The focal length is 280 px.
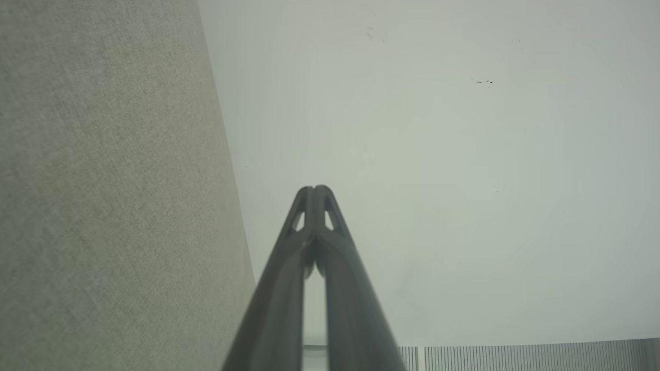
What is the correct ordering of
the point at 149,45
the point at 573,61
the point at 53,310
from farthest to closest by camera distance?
the point at 573,61 → the point at 149,45 → the point at 53,310

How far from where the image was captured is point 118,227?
18.1cm

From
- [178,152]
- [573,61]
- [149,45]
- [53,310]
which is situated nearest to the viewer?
[53,310]

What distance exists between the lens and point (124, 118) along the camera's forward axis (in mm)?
182

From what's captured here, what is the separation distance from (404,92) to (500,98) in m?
0.170

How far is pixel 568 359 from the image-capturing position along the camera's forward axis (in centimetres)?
88.9

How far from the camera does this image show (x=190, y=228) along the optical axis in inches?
10.95

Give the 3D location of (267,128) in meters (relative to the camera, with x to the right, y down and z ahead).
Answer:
(-0.129, -0.117, 0.556)

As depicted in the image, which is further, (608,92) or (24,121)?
(608,92)

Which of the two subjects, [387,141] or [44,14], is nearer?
[44,14]

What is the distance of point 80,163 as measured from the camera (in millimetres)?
150

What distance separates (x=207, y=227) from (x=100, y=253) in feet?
0.492

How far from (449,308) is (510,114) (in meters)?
0.543

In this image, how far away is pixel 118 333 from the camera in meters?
0.186

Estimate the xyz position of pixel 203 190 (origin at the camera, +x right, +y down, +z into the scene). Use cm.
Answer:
(-14.2, 0.6, 30.6)

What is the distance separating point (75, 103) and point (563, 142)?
698 millimetres

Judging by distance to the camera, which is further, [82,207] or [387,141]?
[387,141]

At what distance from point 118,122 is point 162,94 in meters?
0.059

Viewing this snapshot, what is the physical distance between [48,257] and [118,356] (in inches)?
3.79

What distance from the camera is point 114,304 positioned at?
0.180 m

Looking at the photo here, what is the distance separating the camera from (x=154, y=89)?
21.3 cm

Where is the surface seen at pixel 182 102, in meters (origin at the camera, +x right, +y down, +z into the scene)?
(-0.142, -0.079, 0.255)

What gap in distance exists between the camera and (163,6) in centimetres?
22.1
